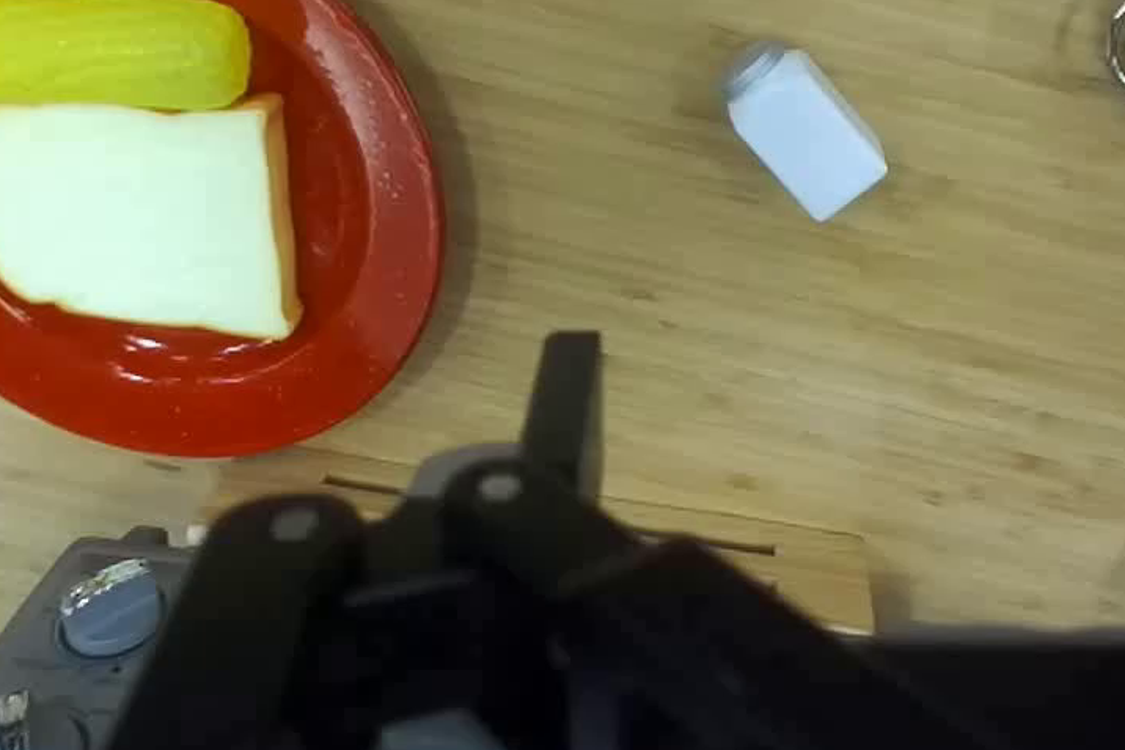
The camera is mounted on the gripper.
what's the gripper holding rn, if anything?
nothing visible
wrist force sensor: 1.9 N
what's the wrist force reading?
1.9 N
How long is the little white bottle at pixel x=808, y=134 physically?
approximately 7.1 centimetres
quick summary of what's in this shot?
A dark robot gripper over a wooden surface, with a red plate holding a bread slice and a yellow item, a small white container lying on its side, and a grey panel with knobs at the lower left.
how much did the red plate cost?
Can't tell the plate's price from a photo.
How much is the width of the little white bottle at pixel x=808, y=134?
approximately 4.1 centimetres
